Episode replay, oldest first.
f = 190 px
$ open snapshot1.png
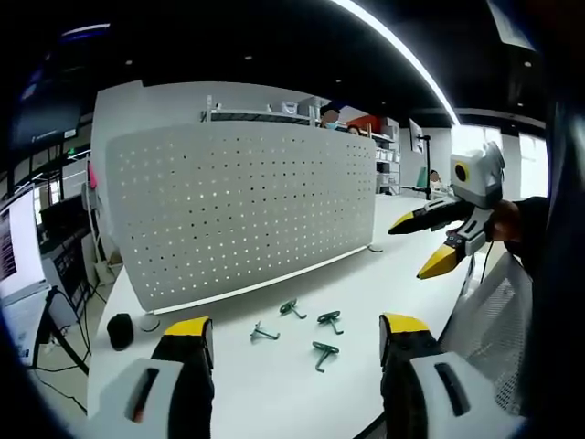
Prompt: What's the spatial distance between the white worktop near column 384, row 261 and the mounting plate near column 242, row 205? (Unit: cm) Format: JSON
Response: {"answer_cm": 43.6}

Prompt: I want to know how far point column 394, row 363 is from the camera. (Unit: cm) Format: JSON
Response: {"answer_cm": 6.1}

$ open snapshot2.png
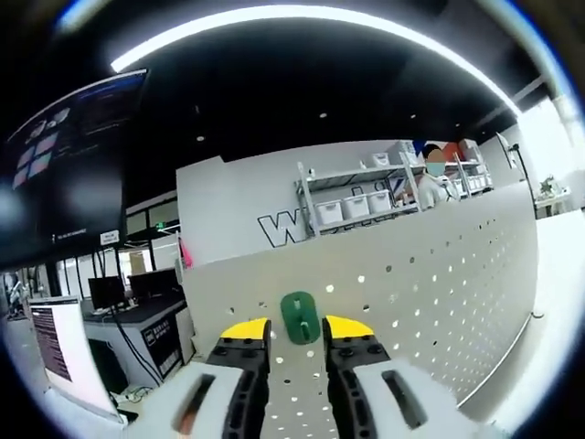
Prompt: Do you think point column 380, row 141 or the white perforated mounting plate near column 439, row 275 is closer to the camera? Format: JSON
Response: {"answer": "white perforated mounting plate near column 439, row 275"}

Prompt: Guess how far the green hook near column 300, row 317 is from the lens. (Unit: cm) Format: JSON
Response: {"answer_cm": 13.0}

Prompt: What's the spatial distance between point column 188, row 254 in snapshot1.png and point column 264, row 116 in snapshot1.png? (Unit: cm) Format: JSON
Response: {"answer_cm": 253.4}

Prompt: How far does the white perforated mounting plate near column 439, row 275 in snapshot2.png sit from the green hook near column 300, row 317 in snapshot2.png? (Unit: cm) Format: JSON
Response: {"answer_cm": 13.8}

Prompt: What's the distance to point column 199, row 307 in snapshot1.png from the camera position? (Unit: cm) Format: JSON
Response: {"answer_cm": 36.1}

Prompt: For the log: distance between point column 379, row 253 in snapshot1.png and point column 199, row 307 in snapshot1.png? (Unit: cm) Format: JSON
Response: {"answer_cm": 54.7}

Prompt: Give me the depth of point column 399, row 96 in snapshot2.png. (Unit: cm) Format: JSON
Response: {"answer_cm": 201.8}

